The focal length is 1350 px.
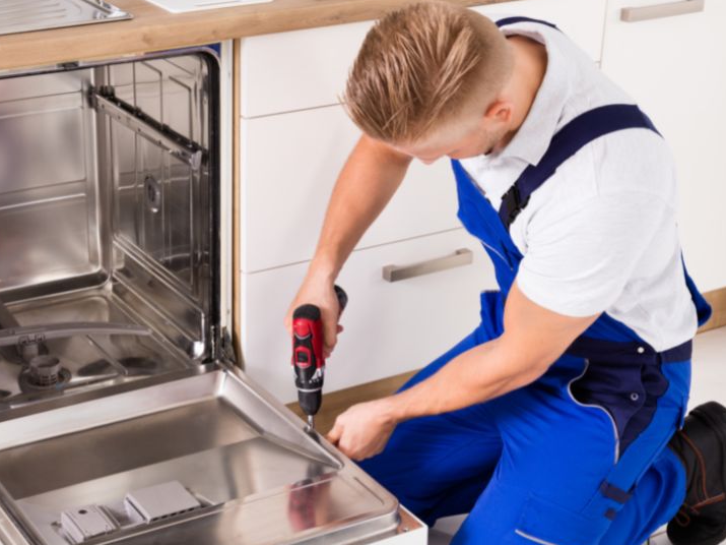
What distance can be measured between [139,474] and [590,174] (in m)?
0.80

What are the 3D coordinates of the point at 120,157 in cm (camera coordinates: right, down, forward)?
(-46, -22, 252)

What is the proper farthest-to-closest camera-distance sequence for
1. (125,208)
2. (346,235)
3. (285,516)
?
(125,208) > (346,235) > (285,516)

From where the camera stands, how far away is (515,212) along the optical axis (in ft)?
6.09

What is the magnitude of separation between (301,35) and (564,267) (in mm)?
643

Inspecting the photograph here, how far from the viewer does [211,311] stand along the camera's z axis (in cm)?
228

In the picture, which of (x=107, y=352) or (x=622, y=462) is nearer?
(x=622, y=462)

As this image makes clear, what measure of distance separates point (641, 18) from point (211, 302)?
0.94 metres

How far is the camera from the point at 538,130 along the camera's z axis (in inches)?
69.3

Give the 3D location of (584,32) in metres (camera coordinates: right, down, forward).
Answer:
(0.39, -0.42, 2.43)

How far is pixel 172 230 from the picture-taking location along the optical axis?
2.42 m

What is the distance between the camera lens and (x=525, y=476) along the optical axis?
79.1 inches

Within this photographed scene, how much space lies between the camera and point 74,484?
1.98m

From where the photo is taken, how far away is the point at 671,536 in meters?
2.31

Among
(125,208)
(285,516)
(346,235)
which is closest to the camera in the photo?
(285,516)

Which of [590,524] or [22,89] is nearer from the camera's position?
[590,524]

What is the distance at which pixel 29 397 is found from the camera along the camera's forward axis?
2.22m

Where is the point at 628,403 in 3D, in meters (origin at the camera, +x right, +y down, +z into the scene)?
(0.38, 0.19, 1.97)

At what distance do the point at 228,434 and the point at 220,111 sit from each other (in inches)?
20.0

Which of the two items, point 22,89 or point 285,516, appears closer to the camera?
point 285,516

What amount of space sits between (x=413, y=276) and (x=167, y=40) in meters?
0.66

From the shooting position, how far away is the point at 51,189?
2555 mm

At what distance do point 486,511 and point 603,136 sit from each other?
2.05 ft
